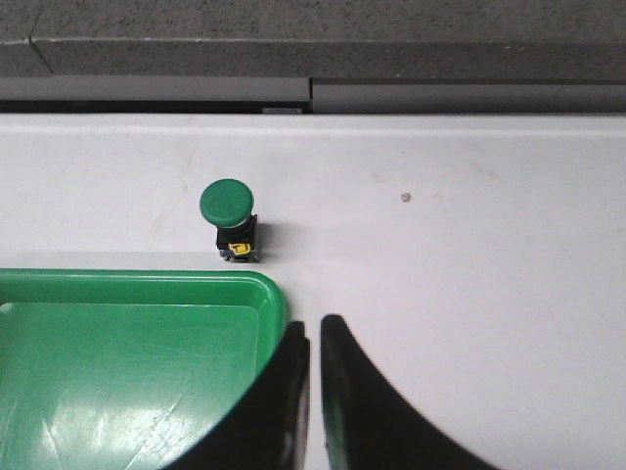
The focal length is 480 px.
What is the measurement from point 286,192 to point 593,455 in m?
0.301

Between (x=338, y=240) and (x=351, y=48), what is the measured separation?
15.5 centimetres

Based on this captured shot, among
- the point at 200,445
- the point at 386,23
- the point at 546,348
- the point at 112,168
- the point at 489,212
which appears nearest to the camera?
the point at 200,445

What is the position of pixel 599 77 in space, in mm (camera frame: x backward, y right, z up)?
(-406, 242, 122)

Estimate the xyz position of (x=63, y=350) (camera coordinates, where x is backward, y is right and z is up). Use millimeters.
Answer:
(-368, -187, -96)

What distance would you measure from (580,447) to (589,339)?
0.260ft

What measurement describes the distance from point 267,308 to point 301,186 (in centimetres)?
12.4

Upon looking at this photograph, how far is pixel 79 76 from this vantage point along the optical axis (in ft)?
1.445

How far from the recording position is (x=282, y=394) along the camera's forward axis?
80 mm

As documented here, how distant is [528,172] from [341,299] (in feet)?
0.681

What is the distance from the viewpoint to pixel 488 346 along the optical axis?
366mm

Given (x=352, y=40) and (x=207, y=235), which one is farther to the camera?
(x=207, y=235)

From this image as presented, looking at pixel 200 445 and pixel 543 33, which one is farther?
pixel 543 33

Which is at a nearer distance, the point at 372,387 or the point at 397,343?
the point at 372,387

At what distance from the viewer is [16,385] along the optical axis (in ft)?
1.167

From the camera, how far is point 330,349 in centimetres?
9.5

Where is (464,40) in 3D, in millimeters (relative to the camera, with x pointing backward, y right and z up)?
(-378, 120, 142)

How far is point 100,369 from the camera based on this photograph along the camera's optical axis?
0.360m

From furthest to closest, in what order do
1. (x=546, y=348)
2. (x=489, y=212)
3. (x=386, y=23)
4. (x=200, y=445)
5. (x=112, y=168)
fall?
1. (x=112, y=168)
2. (x=489, y=212)
3. (x=386, y=23)
4. (x=546, y=348)
5. (x=200, y=445)

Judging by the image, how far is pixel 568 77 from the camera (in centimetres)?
40.7

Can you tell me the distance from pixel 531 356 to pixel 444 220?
0.125m

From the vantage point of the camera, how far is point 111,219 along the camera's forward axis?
420mm

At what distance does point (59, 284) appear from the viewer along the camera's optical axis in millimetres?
370
